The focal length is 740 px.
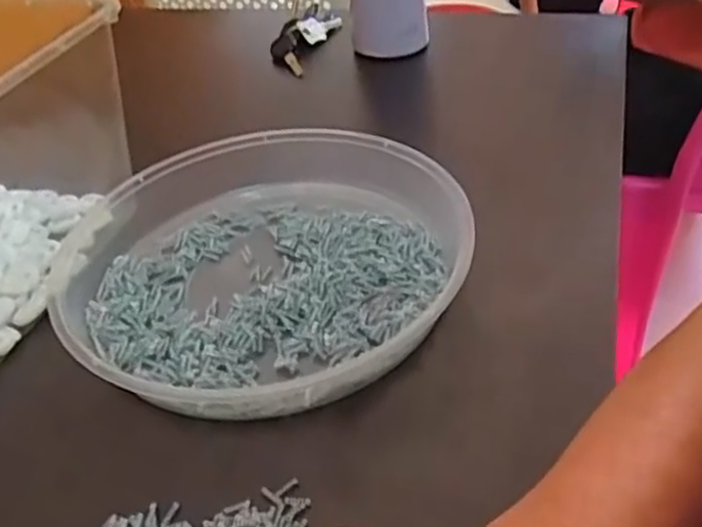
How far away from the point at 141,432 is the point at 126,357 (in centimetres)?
5.2

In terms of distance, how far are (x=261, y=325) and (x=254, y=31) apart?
49.8 cm

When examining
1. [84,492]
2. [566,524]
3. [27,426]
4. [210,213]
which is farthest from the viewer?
[210,213]

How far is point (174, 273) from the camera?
466 millimetres

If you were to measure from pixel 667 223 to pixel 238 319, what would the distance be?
2.701ft

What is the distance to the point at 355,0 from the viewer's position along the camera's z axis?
0.721 meters

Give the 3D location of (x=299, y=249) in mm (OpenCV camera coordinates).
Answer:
(-32, -9, 465)

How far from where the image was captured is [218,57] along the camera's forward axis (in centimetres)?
84.3

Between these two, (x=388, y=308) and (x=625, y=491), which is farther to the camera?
(x=388, y=308)

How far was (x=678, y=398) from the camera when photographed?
0.281 metres

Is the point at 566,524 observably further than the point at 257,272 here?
No

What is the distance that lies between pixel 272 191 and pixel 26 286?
0.550 ft

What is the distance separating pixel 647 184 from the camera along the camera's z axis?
1.034m

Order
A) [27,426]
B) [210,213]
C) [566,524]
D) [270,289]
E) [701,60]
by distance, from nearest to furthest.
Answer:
[566,524] → [27,426] → [270,289] → [210,213] → [701,60]

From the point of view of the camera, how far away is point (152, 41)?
85.4 cm

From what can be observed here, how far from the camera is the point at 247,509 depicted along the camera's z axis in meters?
0.330

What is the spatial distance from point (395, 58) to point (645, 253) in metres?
0.585

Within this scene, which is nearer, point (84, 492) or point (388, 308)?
point (84, 492)

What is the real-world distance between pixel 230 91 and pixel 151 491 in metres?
0.608

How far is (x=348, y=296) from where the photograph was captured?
0.425 m

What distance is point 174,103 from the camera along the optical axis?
894 millimetres

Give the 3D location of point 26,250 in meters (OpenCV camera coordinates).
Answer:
(-0.210, -0.009, 0.491)

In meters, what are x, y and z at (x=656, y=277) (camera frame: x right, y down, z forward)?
(0.461, 0.022, 1.093)
